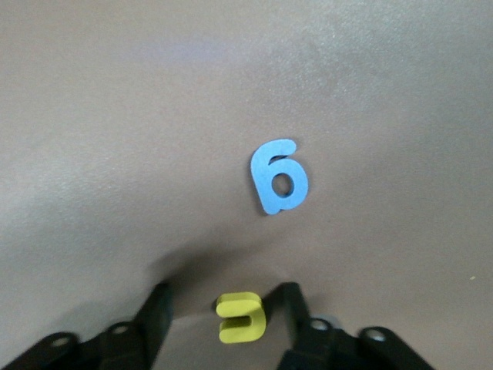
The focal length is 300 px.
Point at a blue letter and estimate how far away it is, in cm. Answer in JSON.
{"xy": [264, 171], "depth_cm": 13.8}
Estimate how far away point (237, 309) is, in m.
0.15
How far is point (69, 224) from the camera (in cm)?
14.8
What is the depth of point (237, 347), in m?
0.16
